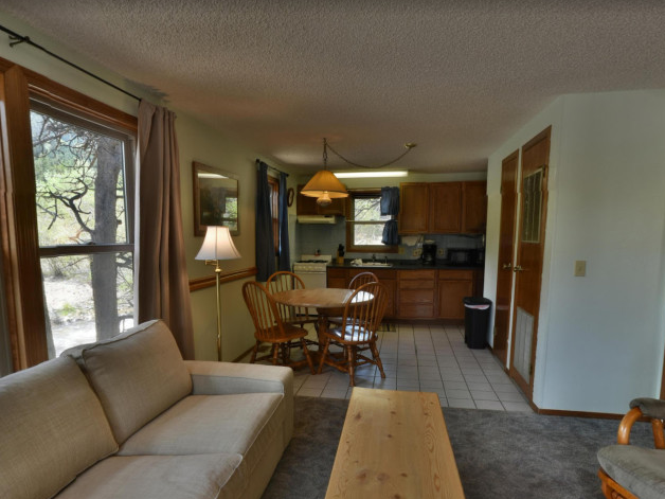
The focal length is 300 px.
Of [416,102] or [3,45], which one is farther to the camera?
[416,102]

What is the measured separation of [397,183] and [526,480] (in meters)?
3.93

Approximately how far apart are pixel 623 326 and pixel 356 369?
2211mm

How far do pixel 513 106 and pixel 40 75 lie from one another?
2798 mm

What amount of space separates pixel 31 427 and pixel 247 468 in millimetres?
753

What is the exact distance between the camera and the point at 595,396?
1.99 meters

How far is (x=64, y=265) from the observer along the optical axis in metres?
1.86

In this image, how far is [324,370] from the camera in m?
3.02

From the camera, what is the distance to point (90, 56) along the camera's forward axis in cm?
180

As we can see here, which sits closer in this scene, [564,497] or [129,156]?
[564,497]

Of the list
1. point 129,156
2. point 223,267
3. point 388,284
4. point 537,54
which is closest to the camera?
point 537,54

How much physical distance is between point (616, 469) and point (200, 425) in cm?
181

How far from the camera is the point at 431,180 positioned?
15.0 feet

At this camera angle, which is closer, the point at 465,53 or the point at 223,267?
the point at 465,53

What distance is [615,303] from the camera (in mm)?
1890

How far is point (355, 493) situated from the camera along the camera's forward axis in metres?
1.08

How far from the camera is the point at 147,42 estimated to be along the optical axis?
1583mm

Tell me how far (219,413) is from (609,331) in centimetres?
256

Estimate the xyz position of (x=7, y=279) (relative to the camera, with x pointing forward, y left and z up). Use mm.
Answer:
(1535, 1451, -129)

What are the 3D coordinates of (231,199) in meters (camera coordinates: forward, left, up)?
(3.17, 1.00, 0.52)

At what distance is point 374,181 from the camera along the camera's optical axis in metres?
4.76

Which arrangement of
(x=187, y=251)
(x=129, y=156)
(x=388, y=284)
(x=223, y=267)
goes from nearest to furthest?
(x=129, y=156) < (x=187, y=251) < (x=223, y=267) < (x=388, y=284)

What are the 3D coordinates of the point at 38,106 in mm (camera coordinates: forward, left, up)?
(1693, 1482, 739)
